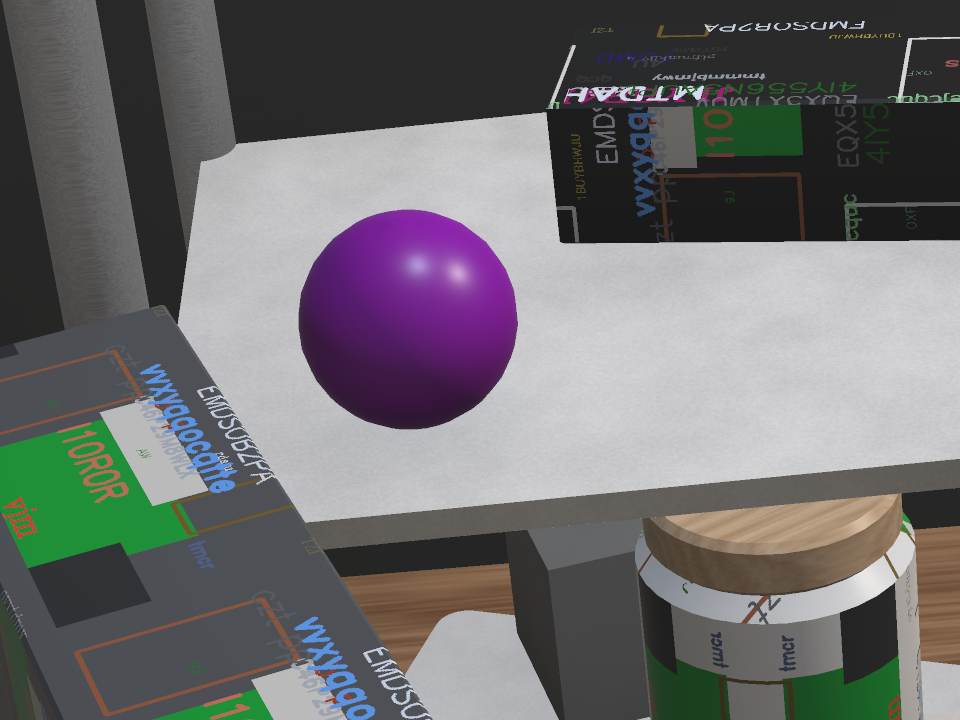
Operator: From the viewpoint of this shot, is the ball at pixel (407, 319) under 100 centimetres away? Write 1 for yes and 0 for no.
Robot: 1
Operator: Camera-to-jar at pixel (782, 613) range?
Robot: 77.2 centimetres.
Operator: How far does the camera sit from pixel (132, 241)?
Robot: 62.7 centimetres.
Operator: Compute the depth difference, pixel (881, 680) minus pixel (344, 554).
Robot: -48.1 centimetres.
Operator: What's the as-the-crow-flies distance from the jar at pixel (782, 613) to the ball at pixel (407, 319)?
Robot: 15.6 centimetres.
